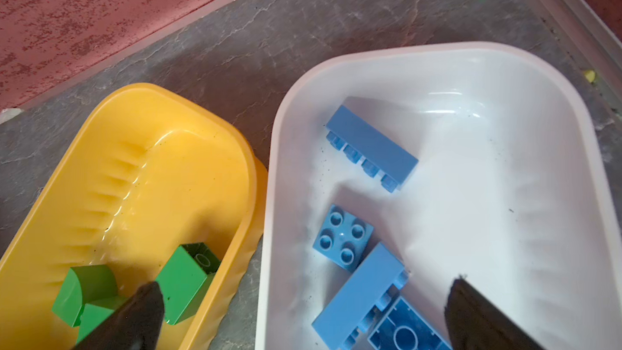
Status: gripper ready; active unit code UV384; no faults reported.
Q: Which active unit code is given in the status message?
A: UV384
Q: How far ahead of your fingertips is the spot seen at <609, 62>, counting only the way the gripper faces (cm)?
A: about 17.6 cm
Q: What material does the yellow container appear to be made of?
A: The yellow container appears to be made of plastic.
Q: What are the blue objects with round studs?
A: Toy building bricks
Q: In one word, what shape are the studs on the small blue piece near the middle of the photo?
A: Round
